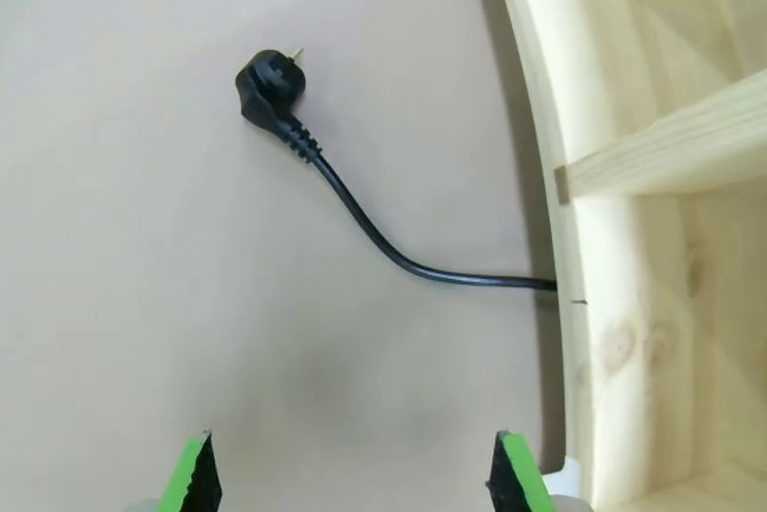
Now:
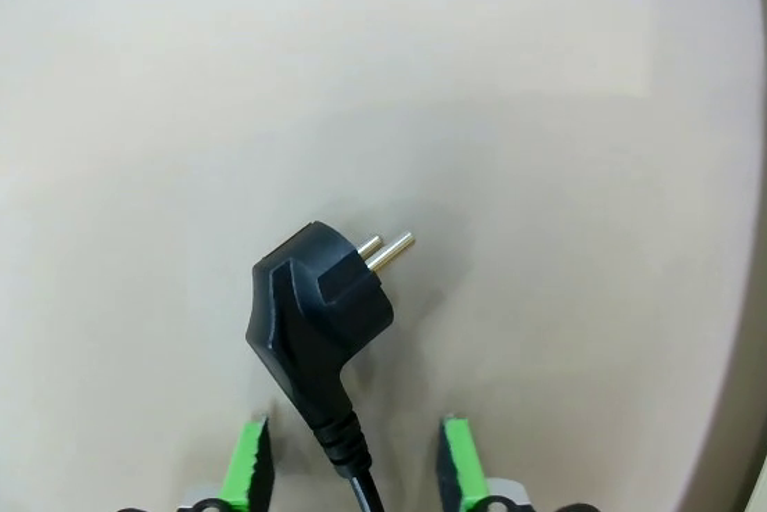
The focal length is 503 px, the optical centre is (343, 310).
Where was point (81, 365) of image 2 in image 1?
[144, 190]
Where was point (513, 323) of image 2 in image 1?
[365, 83]
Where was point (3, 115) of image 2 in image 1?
[49, 86]
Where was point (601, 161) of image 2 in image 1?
[380, 4]
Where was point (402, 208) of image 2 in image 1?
[292, 53]
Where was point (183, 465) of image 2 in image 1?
[223, 217]
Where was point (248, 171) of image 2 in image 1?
[212, 61]
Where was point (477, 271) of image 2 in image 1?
[338, 67]
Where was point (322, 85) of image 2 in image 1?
[234, 15]
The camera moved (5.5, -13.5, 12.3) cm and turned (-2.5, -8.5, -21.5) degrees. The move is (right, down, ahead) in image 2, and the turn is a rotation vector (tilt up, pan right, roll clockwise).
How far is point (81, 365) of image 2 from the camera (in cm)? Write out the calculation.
In image 1: (144, 190)
Lens distortion: too large to triangulate
Estimated depth ~ 16.5 cm
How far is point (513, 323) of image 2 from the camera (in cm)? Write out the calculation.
In image 1: (365, 83)
Lens distortion: too large to triangulate
Estimated depth ~ 15.4 cm
